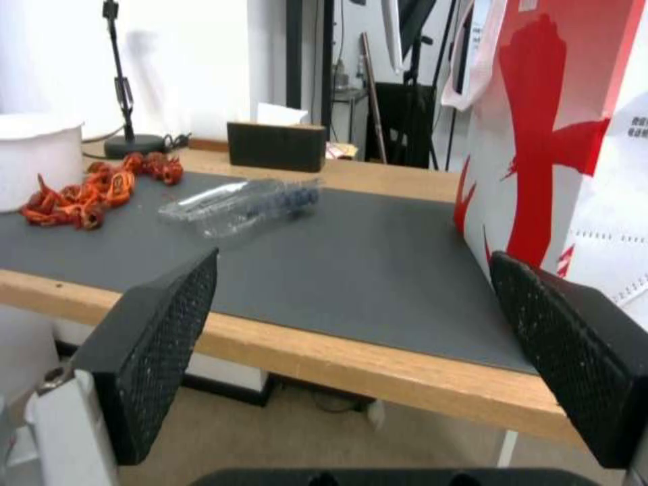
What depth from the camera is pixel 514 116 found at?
0.316 m

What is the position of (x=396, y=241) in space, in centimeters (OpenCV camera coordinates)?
(10.4, -0.4, 48.7)

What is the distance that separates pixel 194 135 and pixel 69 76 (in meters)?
0.425

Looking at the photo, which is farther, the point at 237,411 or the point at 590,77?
the point at 237,411

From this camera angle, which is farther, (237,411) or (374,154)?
(374,154)

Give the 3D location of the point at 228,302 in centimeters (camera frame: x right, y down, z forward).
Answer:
(-10.3, 4.5, 34.6)

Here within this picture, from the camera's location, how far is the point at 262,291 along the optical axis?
1.199 ft

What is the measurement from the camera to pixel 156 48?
3.029ft

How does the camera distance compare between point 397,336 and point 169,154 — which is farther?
point 169,154

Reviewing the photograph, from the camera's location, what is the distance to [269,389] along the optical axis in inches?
50.76

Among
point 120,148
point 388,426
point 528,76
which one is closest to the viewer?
point 528,76

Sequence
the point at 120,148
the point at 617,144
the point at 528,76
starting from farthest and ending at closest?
the point at 120,148
the point at 528,76
the point at 617,144

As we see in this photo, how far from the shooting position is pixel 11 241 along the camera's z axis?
1.429ft

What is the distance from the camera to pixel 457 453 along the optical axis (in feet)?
3.736

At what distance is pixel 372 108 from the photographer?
2.664 metres

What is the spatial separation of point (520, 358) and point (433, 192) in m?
0.444

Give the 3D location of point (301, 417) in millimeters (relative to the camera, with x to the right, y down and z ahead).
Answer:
(-93, 483, 1224)

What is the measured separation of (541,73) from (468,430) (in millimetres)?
1174

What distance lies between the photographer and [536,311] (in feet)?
0.307

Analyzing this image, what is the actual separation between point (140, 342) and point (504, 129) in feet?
1.178

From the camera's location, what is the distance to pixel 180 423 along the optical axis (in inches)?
46.78

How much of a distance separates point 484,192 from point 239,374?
3.570 ft

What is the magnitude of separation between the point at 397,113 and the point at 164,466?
2.392 metres
